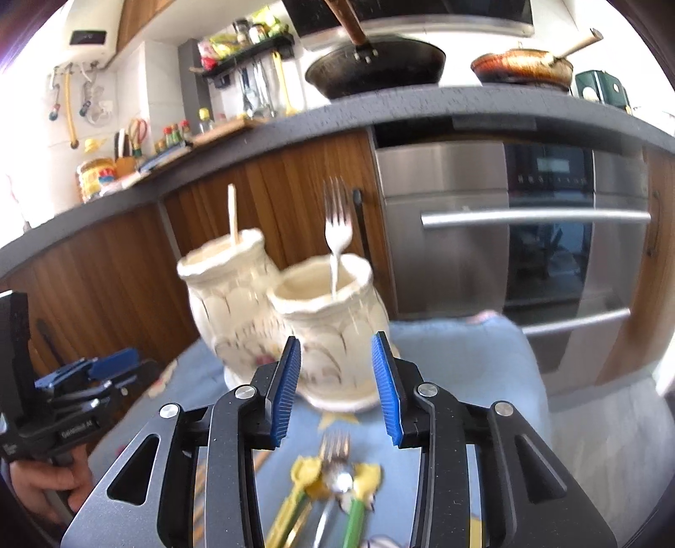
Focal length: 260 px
Question: What's the distance from my viewpoint to the surface at (429, 111) in mm?
Answer: 279 millimeters.

Question: So how far away from us is the surface at (500, 151) in this picture in mm?
Answer: 297 millimeters.

Question: Depth to the surface at (155, 249), please. Answer in mm.
Answer: 471 millimeters.

Question: How distant is the surface at (274, 369) from the surface at (267, 492) in mm?
Answer: 144 millimeters.

Question: How far off is the surface at (155, 249) from the surface at (429, 111) in mm?
Answer: 582 millimeters.

Question: The surface at (274, 369) vs the surface at (136, 385): is the first one nearer the camera? Reply YES or NO.
Answer: YES.

Question: Estimate the distance from the camera to the surface at (267, 492). Answer in mm.
Answer: 143 millimeters.

Question: what depth is the surface at (468, 422) at
Answer in mm.
Answer: 62 millimeters.

